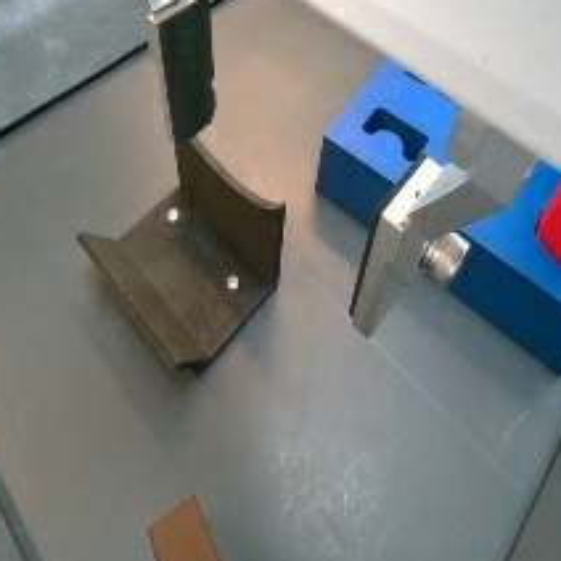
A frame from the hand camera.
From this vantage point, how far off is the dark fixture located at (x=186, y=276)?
13.1 inches.
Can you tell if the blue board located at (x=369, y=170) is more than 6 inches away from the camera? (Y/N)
Y.
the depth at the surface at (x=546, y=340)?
12.5 inches.
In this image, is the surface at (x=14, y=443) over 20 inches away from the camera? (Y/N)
N.
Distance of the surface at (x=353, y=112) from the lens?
14.6 inches.
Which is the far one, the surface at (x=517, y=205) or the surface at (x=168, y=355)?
The surface at (x=517, y=205).
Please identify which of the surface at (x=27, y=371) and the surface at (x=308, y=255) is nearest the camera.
The surface at (x=27, y=371).
